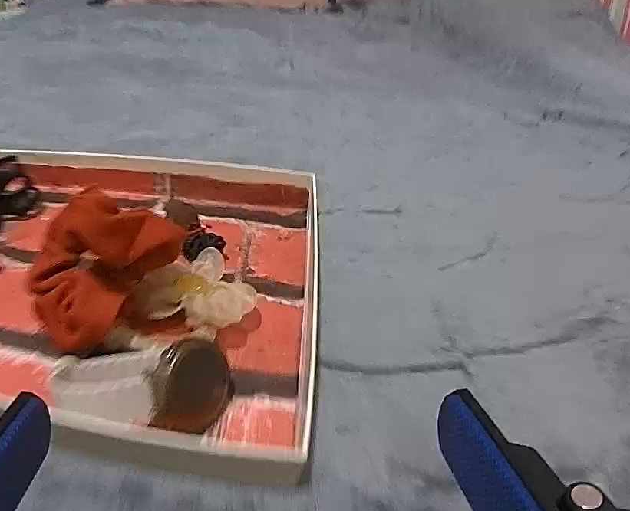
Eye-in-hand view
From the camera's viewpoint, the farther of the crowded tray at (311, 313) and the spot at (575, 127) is the spot at (575, 127).
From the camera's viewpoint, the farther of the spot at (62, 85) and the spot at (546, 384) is the spot at (62, 85).
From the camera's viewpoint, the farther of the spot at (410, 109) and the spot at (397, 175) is the spot at (410, 109).
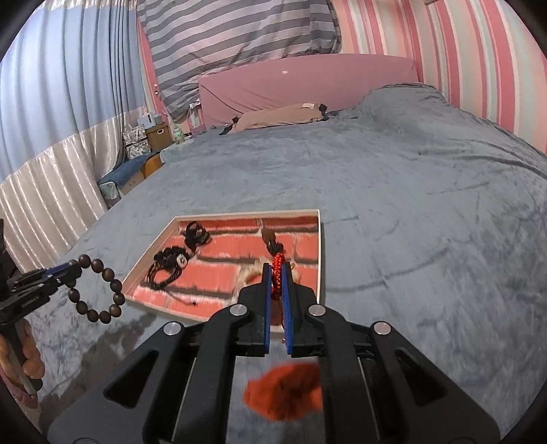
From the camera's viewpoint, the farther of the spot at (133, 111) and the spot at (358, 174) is the spot at (133, 111).
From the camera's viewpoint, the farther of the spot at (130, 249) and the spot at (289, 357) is the spot at (130, 249).
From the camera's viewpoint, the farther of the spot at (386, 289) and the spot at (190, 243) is the spot at (190, 243).
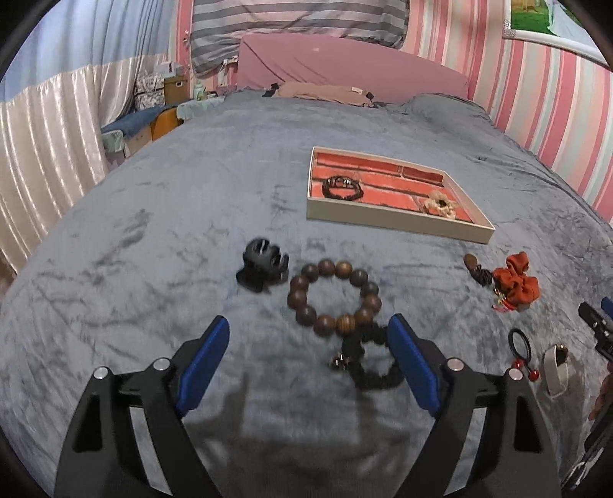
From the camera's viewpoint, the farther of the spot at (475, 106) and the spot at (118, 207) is the spot at (475, 106).
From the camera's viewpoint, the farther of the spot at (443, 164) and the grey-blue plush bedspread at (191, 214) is the spot at (443, 164).
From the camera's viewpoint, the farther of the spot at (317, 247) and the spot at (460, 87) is the spot at (460, 87).
